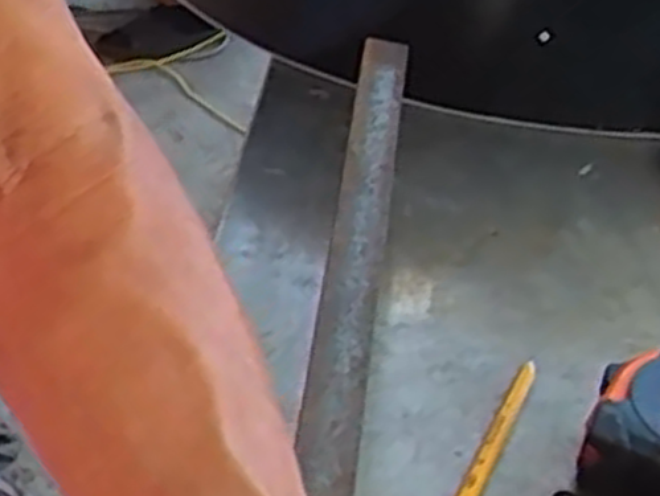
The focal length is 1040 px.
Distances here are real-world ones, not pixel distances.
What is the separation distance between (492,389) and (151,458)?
301 millimetres

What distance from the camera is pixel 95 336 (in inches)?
11.29

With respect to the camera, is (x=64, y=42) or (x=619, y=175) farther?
(x=619, y=175)

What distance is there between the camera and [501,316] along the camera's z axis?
597 millimetres

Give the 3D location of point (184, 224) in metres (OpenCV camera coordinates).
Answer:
(-0.042, -0.007, 0.302)

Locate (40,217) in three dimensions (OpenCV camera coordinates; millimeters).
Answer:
(-82, -9, 293)

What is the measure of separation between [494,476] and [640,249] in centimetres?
20.5

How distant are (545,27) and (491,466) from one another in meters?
0.31

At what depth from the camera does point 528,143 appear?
716mm

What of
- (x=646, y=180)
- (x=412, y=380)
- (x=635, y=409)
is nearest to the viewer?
(x=635, y=409)

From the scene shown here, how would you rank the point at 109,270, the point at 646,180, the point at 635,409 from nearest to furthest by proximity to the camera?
the point at 109,270 < the point at 635,409 < the point at 646,180

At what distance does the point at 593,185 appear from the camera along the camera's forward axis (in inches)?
26.92

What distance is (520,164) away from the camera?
27.86 inches

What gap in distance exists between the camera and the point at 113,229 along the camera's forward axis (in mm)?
288

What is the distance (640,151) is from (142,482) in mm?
516

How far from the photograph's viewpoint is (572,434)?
20.41 inches

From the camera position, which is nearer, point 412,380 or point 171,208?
point 171,208

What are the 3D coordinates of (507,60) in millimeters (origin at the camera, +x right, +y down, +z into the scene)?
(124, -132, 731)

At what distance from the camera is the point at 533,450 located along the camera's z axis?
20.26 inches

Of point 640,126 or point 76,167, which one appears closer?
point 76,167

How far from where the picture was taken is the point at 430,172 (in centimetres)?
69.7

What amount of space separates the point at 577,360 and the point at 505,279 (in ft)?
0.26

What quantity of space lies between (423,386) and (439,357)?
2.4 cm
